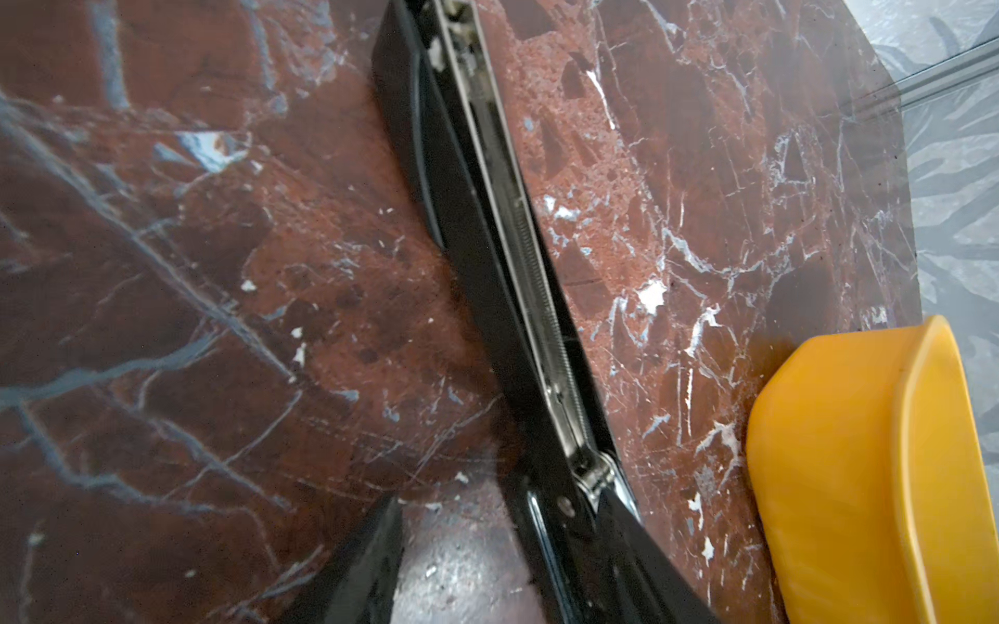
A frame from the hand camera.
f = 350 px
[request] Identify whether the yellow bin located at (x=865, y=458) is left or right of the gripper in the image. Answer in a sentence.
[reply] Horizontally, the yellow bin located at (x=865, y=458) is offset from the gripper to the right.
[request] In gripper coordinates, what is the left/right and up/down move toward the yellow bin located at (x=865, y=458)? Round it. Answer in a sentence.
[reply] In the end effector's frame, pointing the fingers straight at the yellow bin located at (x=865, y=458) calls for a shift of 16 cm to the right and 3 cm down.
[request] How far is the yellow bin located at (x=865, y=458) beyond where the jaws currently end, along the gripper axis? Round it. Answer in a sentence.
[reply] To be level with the yellow bin located at (x=865, y=458), the gripper must still advance 4 cm.
